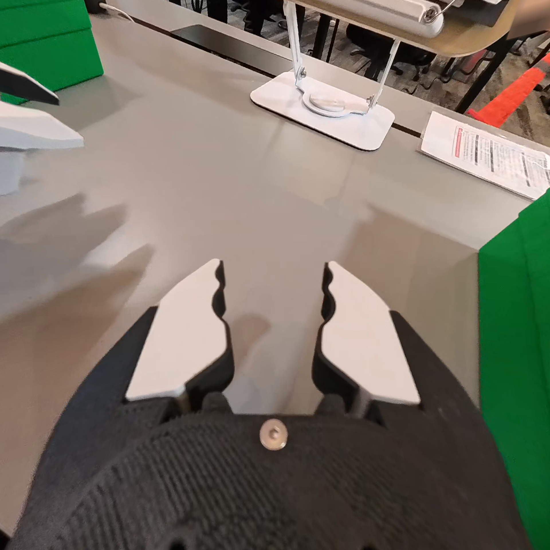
Input: Please report the distance between the lens and the spot at (176, 308).
Output: I'd estimate 90mm.
Input: Which one is deeper in the image, the spot at (337, 201) or the spot at (534, 130)?
Output: The spot at (534, 130), by depth.
Input: does the spot at (145, 374) sit closer to the lens than the spot at (33, 445) does
(yes/no)
Output: yes
Input: For this image, determine the depth of the spot at (416, 255).
Output: Estimated at 252mm.
Input: Could you estimate how far the spot at (533, 127) is from the camera?
Output: Approximately 2430mm.
